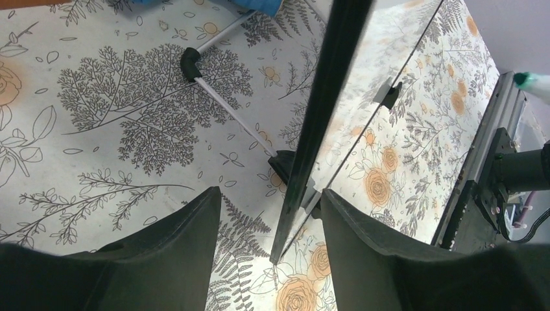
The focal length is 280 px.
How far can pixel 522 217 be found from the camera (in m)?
0.485

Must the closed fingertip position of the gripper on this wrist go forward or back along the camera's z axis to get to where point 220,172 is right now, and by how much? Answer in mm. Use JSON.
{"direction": "forward", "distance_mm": 54}

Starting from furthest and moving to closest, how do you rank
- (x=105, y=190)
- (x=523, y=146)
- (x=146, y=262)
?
1. (x=523, y=146)
2. (x=105, y=190)
3. (x=146, y=262)

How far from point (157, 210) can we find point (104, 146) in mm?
50

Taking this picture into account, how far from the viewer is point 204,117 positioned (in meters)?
0.205

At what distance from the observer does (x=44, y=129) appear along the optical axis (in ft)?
0.500

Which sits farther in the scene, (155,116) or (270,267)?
(270,267)

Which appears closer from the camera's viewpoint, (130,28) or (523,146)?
(130,28)

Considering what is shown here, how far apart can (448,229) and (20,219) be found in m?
0.420

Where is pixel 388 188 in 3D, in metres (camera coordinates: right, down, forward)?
(0.124, 0.034, 0.306)

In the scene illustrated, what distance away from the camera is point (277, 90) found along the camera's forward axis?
24.6cm

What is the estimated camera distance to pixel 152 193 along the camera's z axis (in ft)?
0.578

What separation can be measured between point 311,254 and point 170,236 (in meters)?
0.173

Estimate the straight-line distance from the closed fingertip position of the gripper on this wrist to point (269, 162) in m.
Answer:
0.067

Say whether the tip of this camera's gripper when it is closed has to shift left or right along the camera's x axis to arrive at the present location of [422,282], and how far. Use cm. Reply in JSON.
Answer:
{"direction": "right", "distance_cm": 2.9}

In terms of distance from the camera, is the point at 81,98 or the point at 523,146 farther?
the point at 523,146

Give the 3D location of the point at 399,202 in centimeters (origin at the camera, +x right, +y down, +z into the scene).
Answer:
(13.9, 5.0, 31.2)

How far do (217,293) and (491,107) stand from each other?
1.924 ft

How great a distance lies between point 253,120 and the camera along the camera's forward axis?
227 mm

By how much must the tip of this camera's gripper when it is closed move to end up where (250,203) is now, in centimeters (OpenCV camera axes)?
(-1.7, 1.6, 6.3)

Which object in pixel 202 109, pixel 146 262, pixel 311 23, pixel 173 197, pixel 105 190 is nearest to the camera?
pixel 146 262

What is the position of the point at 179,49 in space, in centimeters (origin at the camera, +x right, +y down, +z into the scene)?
(-7.1, -8.0, 20.4)

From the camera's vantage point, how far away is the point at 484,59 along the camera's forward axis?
54.4cm

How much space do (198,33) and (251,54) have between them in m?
0.046

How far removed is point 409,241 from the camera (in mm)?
80

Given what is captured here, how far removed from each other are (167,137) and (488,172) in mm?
474

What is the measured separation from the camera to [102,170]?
0.164 meters
